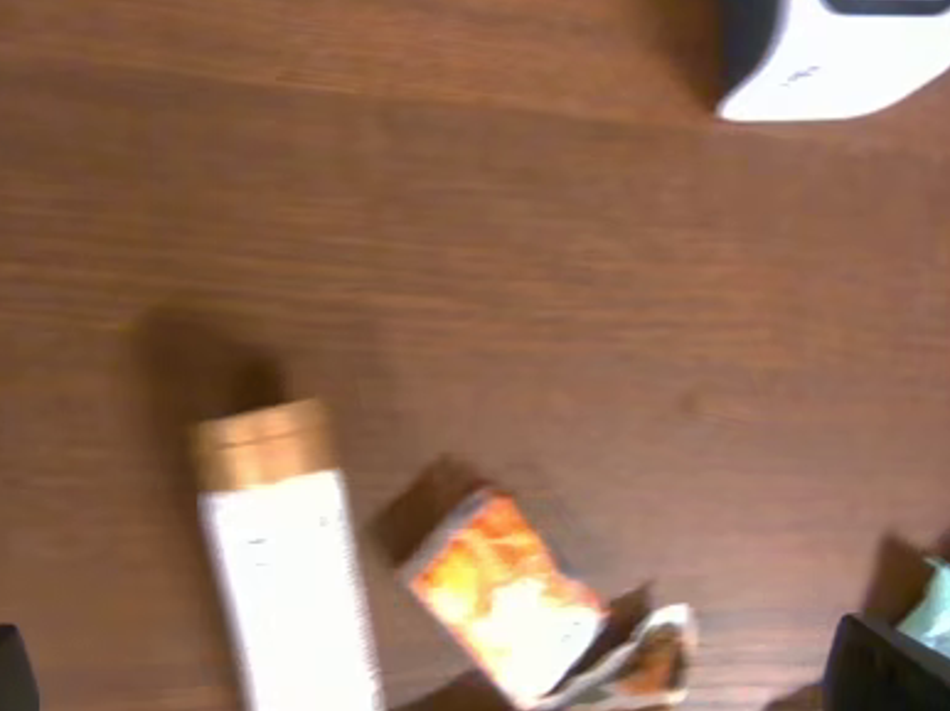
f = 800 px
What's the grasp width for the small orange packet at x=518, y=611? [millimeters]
Roughly 49 mm.
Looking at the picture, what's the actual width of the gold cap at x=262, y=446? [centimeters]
Just about 2.6 cm.
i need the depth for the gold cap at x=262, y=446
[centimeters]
Estimated at 27.5 cm.
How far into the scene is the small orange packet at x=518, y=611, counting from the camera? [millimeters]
Close to 316 mm.
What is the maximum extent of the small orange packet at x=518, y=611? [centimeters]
Around 7.9 cm long.
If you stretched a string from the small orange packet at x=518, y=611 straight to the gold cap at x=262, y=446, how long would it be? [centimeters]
Around 12.2 cm, point to point.
